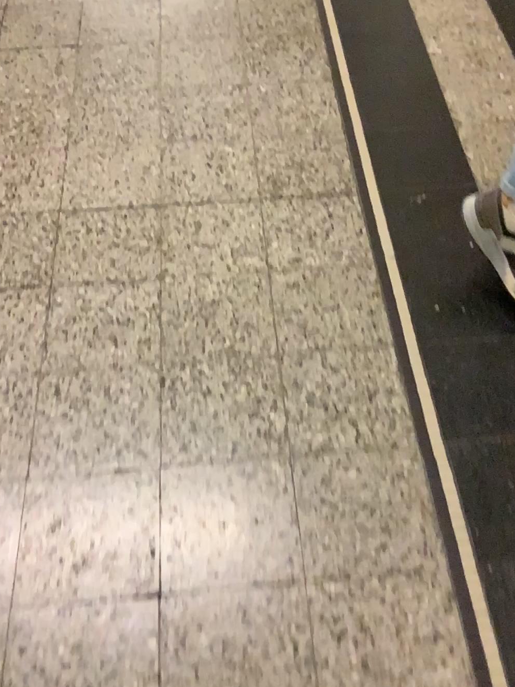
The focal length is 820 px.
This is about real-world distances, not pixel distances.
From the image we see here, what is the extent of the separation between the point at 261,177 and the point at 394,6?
776mm

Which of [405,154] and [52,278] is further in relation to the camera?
[405,154]

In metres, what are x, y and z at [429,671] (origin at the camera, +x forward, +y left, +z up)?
(1.08, -0.22, -0.42)

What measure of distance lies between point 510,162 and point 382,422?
489mm

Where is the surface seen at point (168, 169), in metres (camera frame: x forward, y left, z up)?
(1.72, 0.19, 0.36)

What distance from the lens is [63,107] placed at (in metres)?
1.87

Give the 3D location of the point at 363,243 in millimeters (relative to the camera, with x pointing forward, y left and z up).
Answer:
(1576, -203, 192)

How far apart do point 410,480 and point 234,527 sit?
10.8 inches

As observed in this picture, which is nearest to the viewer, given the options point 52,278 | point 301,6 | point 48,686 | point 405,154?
point 48,686

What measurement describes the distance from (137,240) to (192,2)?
913 millimetres

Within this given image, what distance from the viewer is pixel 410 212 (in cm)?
163

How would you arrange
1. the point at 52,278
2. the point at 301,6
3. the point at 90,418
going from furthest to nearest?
the point at 301,6
the point at 52,278
the point at 90,418

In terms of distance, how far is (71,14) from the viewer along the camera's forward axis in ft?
7.02

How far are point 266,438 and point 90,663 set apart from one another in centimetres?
41

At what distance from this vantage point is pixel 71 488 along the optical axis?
1.25 metres

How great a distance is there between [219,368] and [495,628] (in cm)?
58

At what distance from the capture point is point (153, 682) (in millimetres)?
1074

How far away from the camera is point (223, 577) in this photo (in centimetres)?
116

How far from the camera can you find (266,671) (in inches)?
42.5

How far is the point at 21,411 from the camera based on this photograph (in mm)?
1341

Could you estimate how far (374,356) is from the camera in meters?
1.40

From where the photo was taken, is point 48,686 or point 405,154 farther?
point 405,154

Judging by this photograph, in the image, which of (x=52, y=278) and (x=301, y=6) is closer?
(x=52, y=278)
